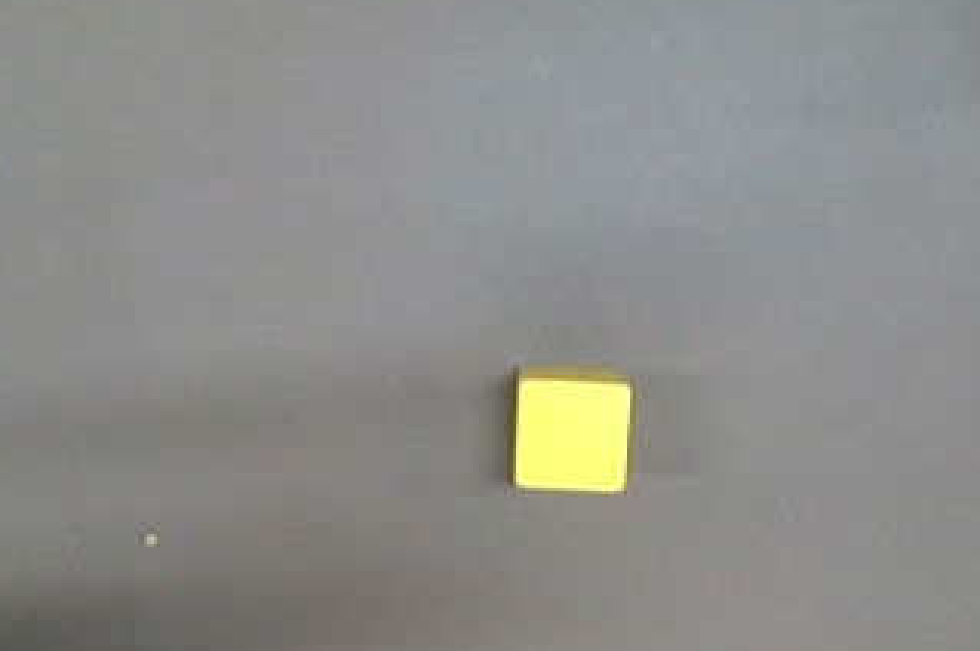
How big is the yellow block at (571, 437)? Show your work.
True size ~ 5.1 cm
Endpoints: (569, 488), (575, 371)
Apparent size = sqrt((575 - 569)**2 + (488 - 371)**2) = 117 px
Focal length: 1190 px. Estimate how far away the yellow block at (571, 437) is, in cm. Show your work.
Distance from the camera = focal length * true size / apparent size = 1190 * 5.1 / 117 = 51.9 cm
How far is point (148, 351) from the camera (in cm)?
56.4
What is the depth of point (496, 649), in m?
0.597
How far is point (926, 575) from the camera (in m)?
0.589
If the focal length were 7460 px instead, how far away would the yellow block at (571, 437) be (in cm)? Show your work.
Distance from the camera = focal length * true size / apparent size = 7460 * 5.1 / 117 = 325.2 cm
